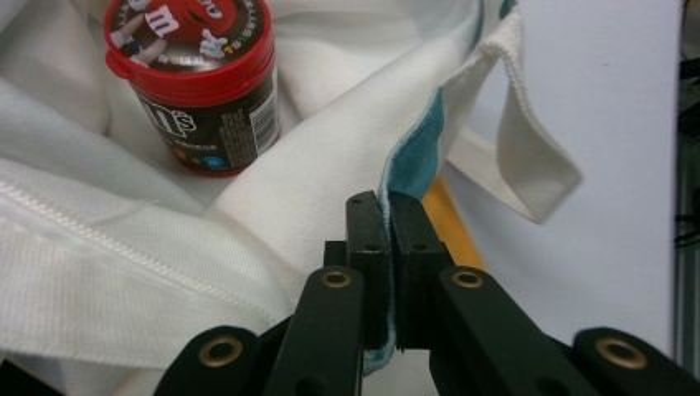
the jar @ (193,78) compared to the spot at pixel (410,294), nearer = The spot at pixel (410,294)
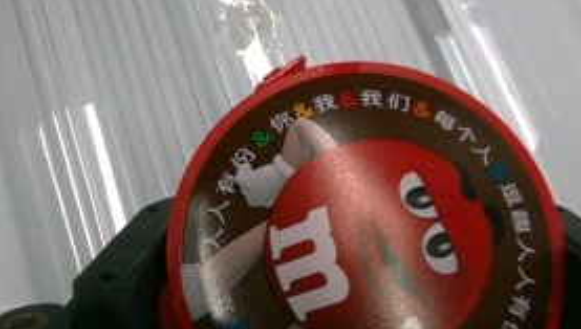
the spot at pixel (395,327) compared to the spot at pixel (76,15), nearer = The spot at pixel (395,327)
